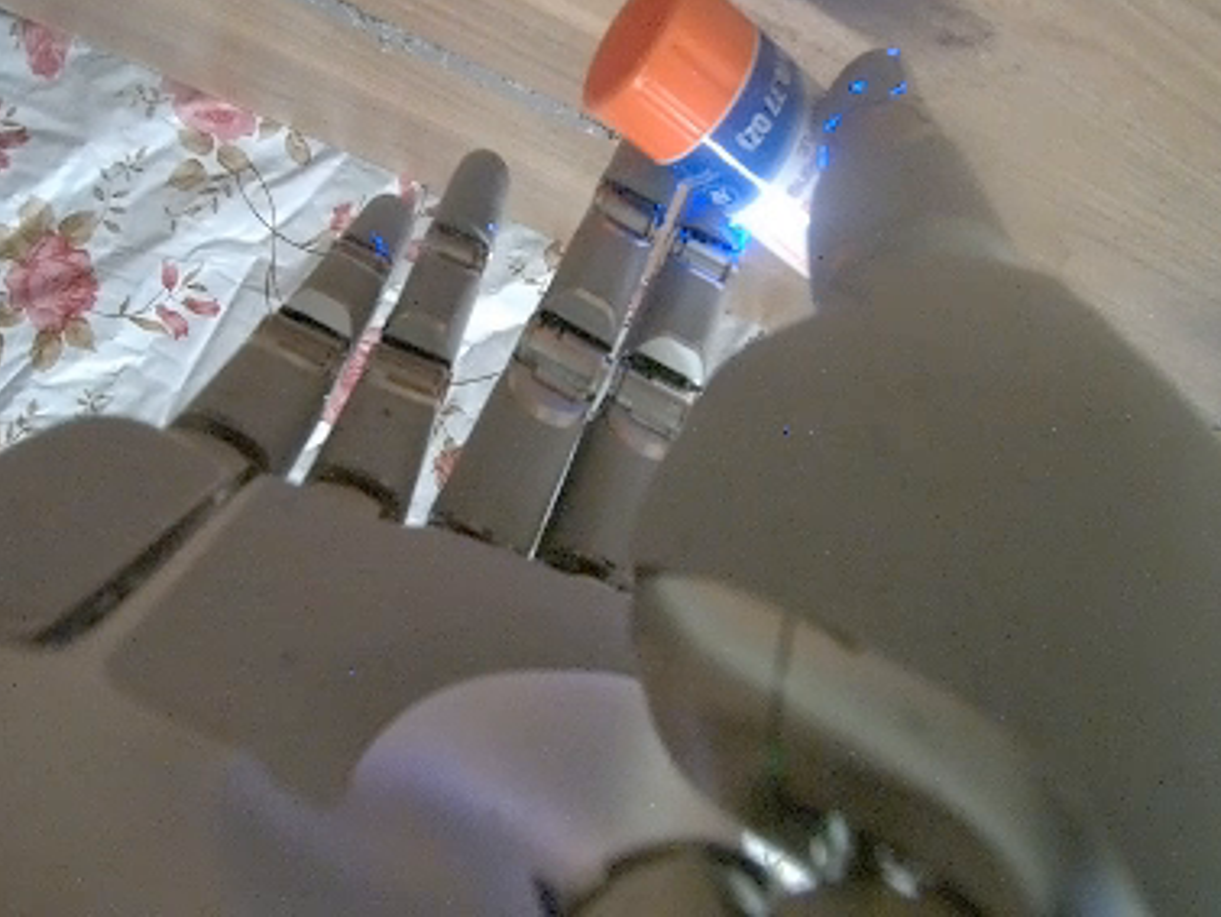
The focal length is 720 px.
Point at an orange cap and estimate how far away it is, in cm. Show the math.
Position in the image: (665, 76)
Edges: (616, 20), (730, 105)
Apparent size = √((730 − 616)² + (105 − 20)²) = 142 px
Physical size ≈ 2.5 cm
Distance = focal length × physical size ÷ apparent size = 720 × 2.5 ÷ 142 = 12.7 cm
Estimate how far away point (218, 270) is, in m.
0.503
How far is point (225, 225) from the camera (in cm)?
50.2
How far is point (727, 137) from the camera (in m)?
0.120
